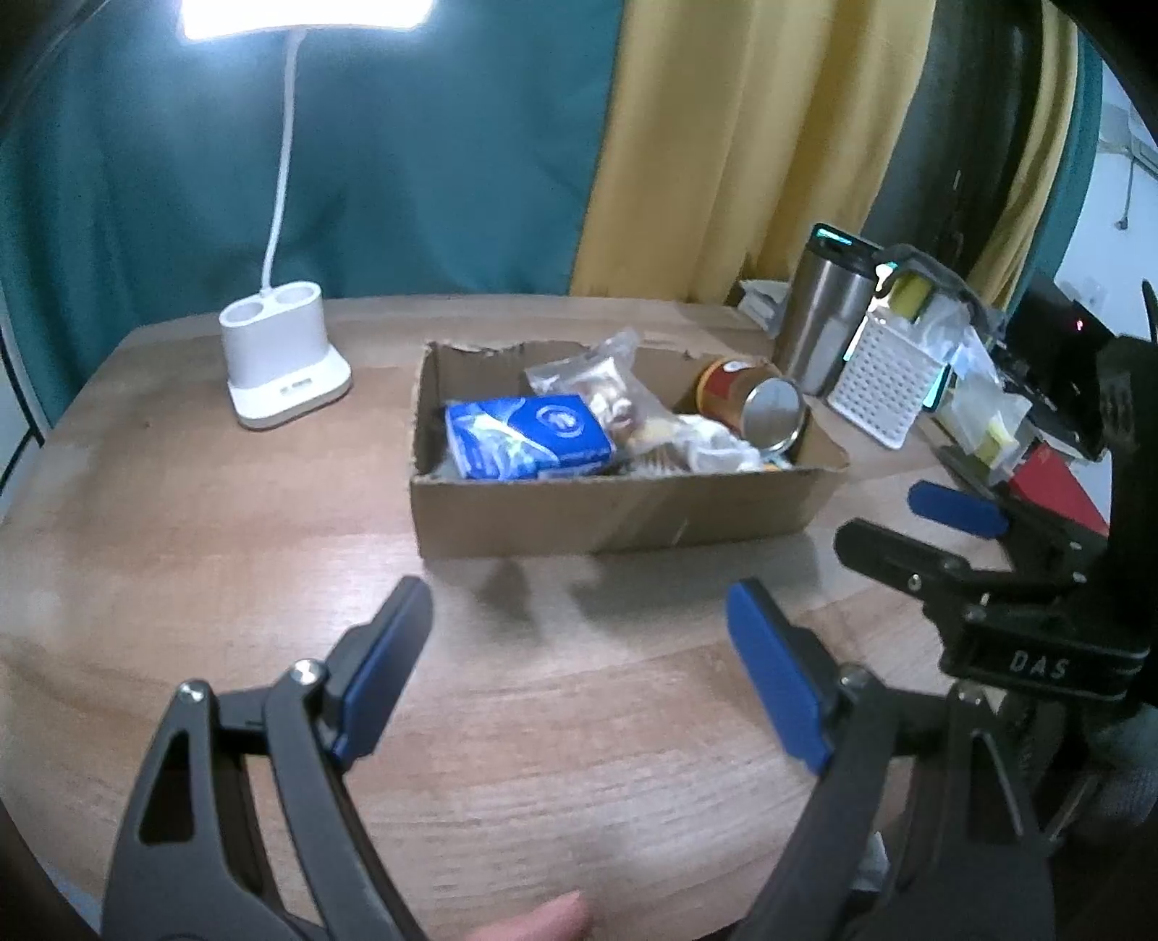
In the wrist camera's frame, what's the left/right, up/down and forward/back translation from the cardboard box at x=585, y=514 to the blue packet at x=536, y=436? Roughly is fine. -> 23 mm to the left, 37 mm up, 9 mm back
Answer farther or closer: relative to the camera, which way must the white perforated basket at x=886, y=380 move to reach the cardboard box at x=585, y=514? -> Closer
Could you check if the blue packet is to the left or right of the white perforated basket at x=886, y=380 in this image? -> Left
